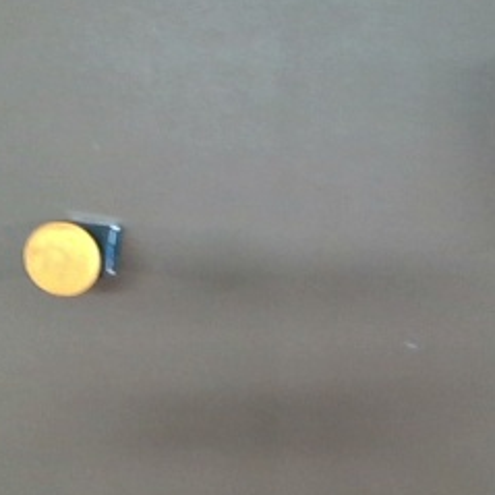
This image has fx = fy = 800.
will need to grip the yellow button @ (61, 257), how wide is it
4.1 cm

